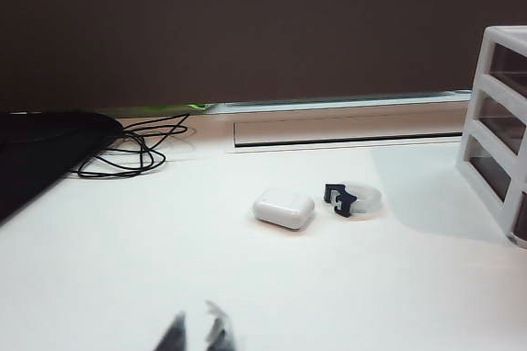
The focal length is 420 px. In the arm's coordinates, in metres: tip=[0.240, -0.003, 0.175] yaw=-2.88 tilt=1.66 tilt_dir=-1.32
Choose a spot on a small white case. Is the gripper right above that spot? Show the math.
Small white case: at (286, 209)
Where the gripper would land: below the picture
Gap right in the picture ≈ 0.044 m
Gap up in the picture ≈ 0.273 m
Picture right, in the arm's axes = (cos(yaw), sin(yaw)) = (cos(-2.88), sin(-2.88)) = (-0.966, -0.259)
Picture up, in the arm's axes = (-sin(yaw), cos(yaw)) = (0.259, -0.966)
Move = gap right × picture right + gap up × picture up = 0.044 × (-0.966, -0.259) + 0.273 × (0.259, -0.966) = (0.028, -0.275) m
New position = tip + move = (0.240, -0.003) + (0.028, -0.275) = (0.268, -0.278) m
Length of the move = √(0.028² + (-0.275)²) = 0.276 m
Lined up (within 0.02 m)? 0.276 ≥ 0.02, so no
